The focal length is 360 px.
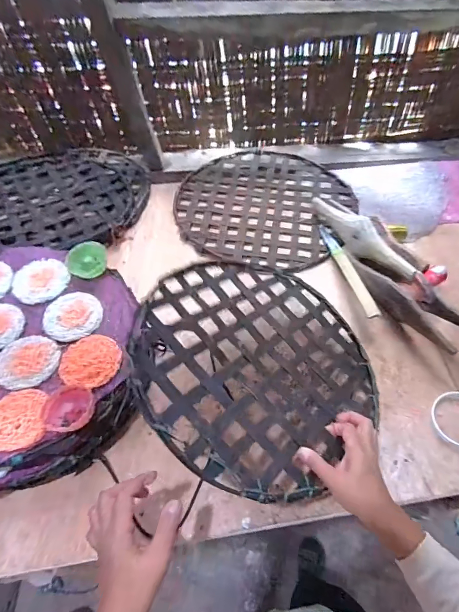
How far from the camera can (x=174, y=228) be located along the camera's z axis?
2.602ft

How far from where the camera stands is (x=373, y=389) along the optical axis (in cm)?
51.8

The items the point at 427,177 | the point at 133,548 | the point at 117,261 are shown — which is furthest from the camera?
the point at 427,177

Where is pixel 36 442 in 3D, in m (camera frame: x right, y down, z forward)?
(-0.227, 0.172, 0.456)

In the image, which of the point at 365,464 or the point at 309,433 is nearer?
the point at 365,464

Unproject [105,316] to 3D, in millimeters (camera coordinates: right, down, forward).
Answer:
(-176, 24, 570)

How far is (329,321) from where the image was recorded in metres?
0.581

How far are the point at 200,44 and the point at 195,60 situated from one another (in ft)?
0.111

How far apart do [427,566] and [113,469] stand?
402mm

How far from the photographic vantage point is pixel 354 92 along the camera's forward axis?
92.3cm

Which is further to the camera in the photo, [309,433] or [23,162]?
[23,162]

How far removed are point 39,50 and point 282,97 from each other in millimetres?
523

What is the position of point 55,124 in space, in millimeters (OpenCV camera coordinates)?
(-397, -414, 1008)

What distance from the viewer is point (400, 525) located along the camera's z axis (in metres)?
0.328

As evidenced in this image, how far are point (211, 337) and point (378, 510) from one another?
0.945 feet

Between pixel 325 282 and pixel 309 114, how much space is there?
53.4 centimetres

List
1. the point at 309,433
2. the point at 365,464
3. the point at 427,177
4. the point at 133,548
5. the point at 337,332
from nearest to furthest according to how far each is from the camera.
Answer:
the point at 133,548, the point at 365,464, the point at 309,433, the point at 337,332, the point at 427,177

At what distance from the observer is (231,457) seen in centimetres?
37.3

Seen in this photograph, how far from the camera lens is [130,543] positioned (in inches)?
13.18

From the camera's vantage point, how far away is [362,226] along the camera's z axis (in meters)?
0.657

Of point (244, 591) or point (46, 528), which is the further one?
point (244, 591)

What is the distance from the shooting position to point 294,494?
373 mm

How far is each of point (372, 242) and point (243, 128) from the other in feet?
1.771
